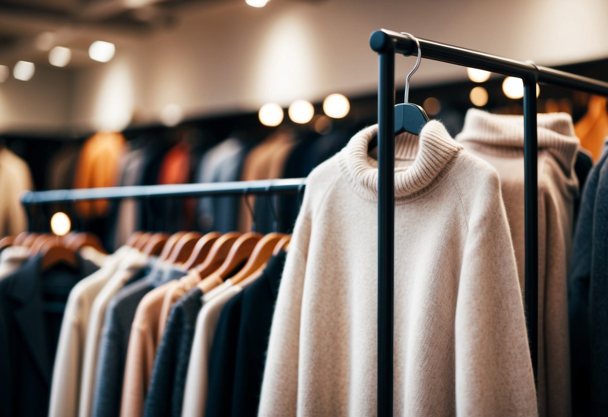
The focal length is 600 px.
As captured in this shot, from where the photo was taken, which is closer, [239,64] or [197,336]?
[197,336]

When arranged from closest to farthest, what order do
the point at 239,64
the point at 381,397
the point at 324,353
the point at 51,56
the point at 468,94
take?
1. the point at 381,397
2. the point at 324,353
3. the point at 468,94
4. the point at 239,64
5. the point at 51,56

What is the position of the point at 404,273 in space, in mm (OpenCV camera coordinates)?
(194, 125, 1153)

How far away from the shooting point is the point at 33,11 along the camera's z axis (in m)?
4.59

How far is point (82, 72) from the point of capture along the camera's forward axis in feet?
20.5

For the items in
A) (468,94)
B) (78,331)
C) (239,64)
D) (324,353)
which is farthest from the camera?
(239,64)

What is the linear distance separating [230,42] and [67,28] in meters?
1.35

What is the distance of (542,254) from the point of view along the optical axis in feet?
4.40

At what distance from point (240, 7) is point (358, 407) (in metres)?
3.74

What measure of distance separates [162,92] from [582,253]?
4230 mm

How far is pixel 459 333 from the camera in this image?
1.02 meters

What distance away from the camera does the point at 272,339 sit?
49.1 inches

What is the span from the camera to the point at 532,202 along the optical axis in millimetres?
1165

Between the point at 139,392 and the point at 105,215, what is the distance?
11.4 ft

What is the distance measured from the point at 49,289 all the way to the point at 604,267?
1.81 metres

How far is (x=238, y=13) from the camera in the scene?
4.38 metres

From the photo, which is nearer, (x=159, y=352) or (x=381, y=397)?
(x=381, y=397)

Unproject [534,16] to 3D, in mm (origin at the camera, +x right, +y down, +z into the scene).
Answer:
(1117, -931, 2916)

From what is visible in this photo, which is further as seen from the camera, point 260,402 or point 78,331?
point 78,331

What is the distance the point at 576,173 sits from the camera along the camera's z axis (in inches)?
60.9

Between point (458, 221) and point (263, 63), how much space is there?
130 inches

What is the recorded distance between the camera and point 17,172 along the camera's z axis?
5.38m

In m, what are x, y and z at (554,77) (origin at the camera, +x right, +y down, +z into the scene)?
(0.52, -0.27, 1.23)
